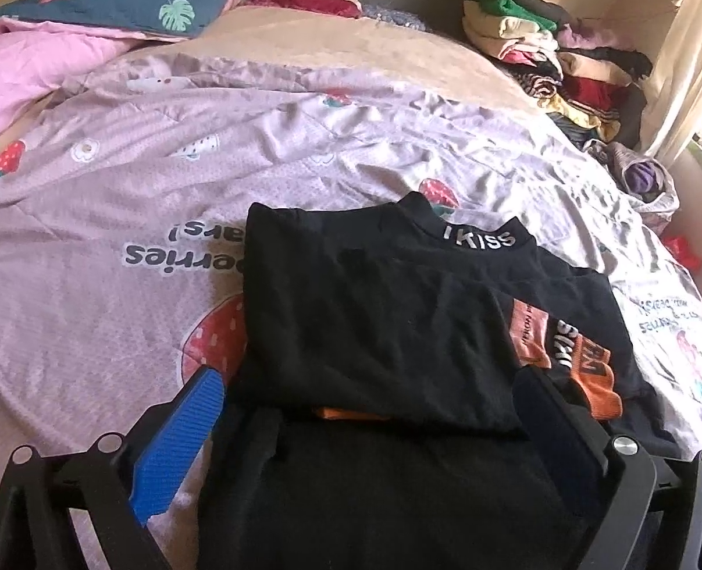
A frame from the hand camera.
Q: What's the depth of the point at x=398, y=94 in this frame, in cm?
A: Approximately 55.5 cm.
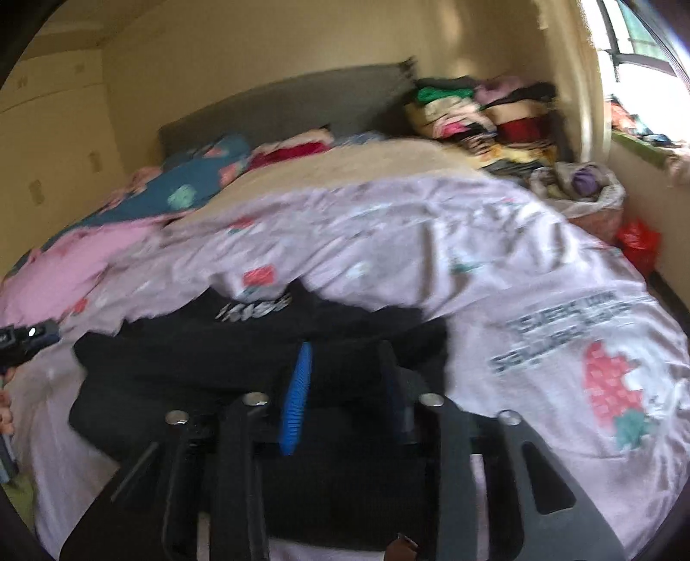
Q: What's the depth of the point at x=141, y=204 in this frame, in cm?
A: Approximately 75.2 cm.
